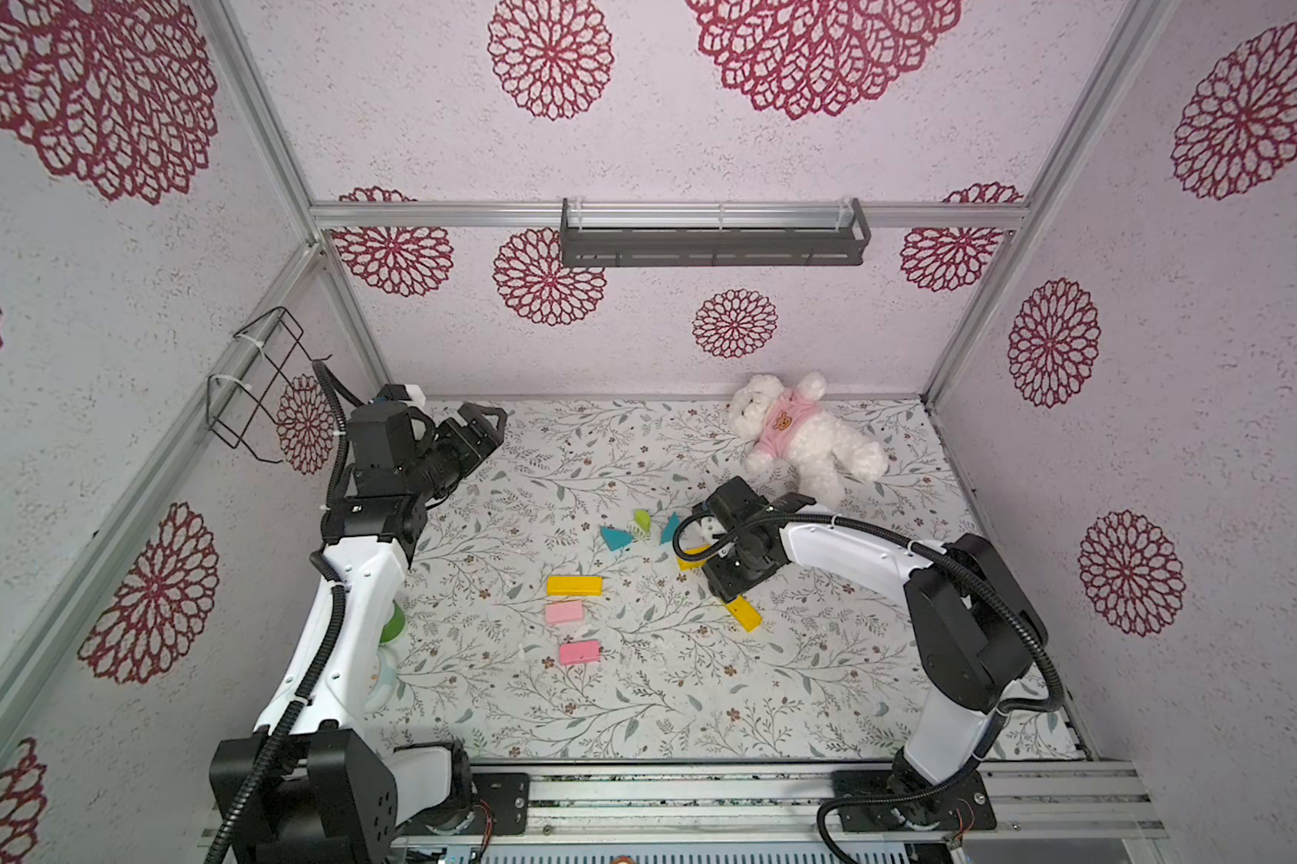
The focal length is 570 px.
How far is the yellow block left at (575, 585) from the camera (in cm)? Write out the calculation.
True size ≈ 10.1 cm
Endpoints: (545, 585), (605, 585)
Size in pixels = 605 − 545 = 60 px
Distance from the camera = focal length × true size / size in pixels = 570 × 10.1 / 60 = 96.0 cm
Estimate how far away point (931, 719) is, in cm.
59.7
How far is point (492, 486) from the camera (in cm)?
109.4
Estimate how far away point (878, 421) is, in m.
1.203
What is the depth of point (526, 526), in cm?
103.7
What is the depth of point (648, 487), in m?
1.089
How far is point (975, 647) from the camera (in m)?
0.481
